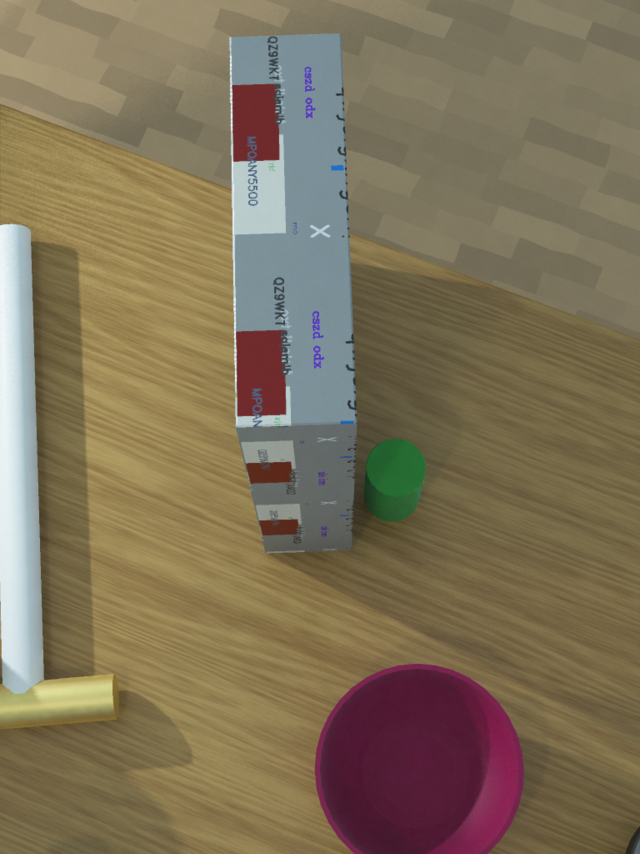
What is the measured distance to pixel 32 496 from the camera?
905 millimetres

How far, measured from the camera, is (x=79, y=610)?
90.5 centimetres

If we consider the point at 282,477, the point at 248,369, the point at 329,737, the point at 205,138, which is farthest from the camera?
the point at 205,138

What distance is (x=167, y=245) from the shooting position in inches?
38.33

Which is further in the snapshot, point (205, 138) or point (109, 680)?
point (205, 138)

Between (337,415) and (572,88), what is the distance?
1.192 metres

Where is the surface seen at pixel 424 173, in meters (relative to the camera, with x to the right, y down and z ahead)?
(0.121, -0.295, 1.707)

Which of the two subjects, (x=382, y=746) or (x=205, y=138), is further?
(x=205, y=138)

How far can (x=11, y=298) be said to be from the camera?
3.074 ft

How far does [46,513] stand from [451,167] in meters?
0.921

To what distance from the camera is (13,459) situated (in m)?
0.907

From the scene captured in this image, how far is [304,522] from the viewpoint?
83.4cm

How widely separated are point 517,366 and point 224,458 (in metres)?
0.197

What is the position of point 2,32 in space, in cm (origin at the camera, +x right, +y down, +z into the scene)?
(-38.1, -47.3, 176.6)

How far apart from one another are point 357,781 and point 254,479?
0.231 meters

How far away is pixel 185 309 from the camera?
3.151ft

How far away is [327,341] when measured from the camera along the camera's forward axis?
65.8 centimetres

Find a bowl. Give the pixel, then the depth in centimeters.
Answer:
[419,765], 87.3 centimeters
